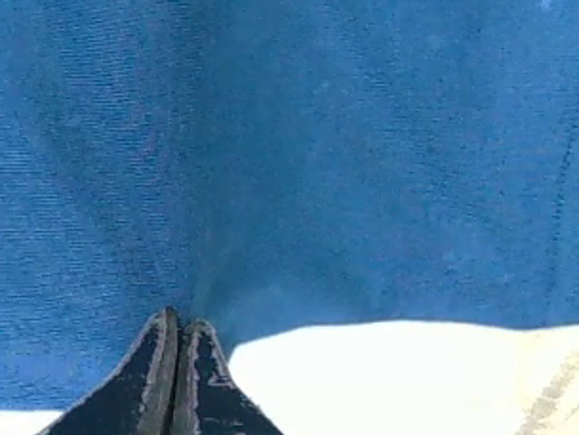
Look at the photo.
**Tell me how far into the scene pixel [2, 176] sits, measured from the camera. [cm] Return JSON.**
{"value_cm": 16.4}

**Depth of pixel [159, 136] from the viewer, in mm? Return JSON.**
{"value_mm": 167}

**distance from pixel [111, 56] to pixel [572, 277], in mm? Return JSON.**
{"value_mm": 130}

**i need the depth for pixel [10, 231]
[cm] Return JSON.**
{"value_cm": 16.8}

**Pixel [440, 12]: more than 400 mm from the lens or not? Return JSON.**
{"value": false}

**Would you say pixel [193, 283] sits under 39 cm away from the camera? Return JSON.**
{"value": true}

